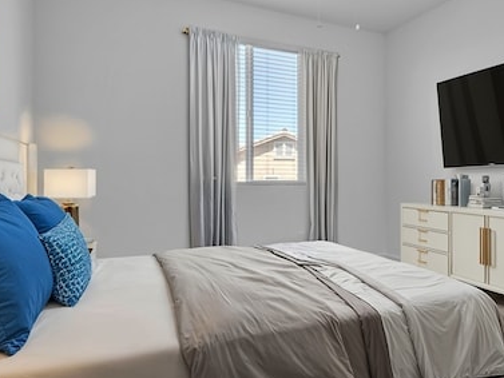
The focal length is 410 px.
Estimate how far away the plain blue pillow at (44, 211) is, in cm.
195.9
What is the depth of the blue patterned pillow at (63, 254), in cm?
175.0
